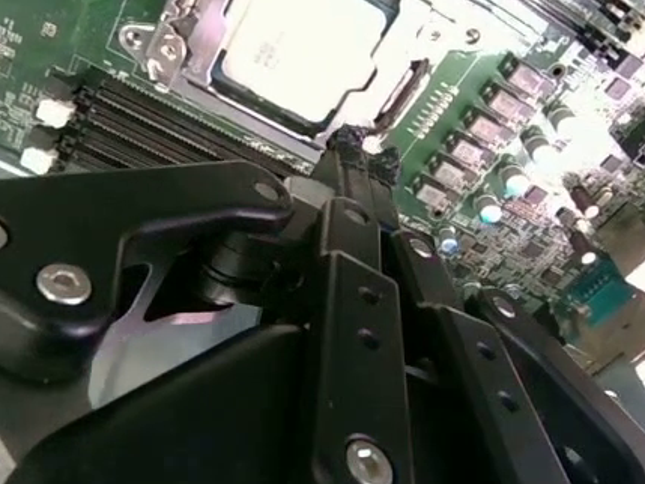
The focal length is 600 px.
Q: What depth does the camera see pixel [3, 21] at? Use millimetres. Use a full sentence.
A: Looking through the camera, pixel [3, 21] is about 186 millimeters away.
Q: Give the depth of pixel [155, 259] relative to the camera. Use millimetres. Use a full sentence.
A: The camera is separated from pixel [155, 259] by 94 millimeters.
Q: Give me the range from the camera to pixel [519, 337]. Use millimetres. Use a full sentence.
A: Seen from the camera, pixel [519, 337] lies at a depth of 110 millimeters.
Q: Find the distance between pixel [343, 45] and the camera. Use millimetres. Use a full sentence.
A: Looking through the camera, pixel [343, 45] is about 183 millimeters away.
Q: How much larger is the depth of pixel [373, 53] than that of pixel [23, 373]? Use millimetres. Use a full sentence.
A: Behind pixel [23, 373], at a greater camera distance, sits pixel [373, 53], by 116 millimeters.
